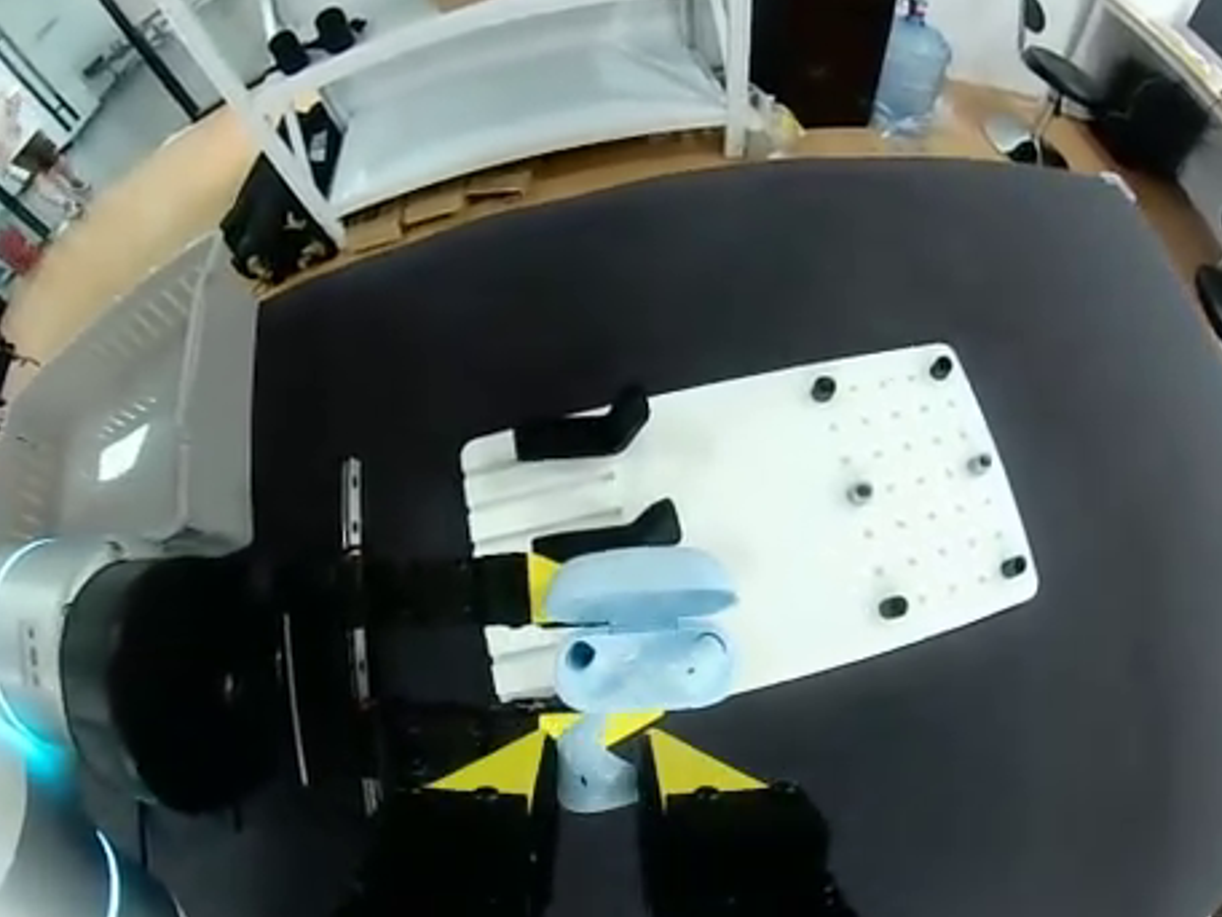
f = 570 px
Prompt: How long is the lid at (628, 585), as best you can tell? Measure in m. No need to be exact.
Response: roughly 0.04 meters

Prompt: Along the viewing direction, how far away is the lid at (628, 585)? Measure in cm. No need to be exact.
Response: roughly 14 centimeters

